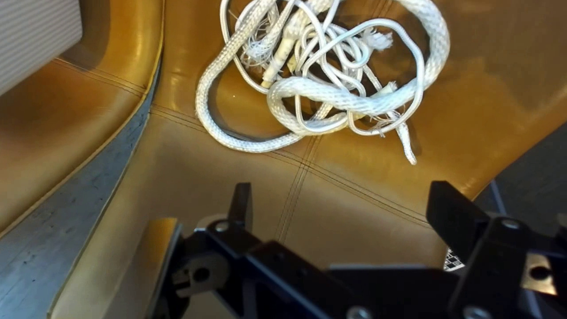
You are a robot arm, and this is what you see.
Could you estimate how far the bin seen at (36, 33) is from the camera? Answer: 33.3 cm.
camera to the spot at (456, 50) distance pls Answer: 31.3 cm.
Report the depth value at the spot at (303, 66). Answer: 35.0 cm.
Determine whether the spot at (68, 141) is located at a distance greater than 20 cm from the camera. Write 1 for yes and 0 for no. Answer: 1
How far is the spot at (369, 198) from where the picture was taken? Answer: 42.5 cm.
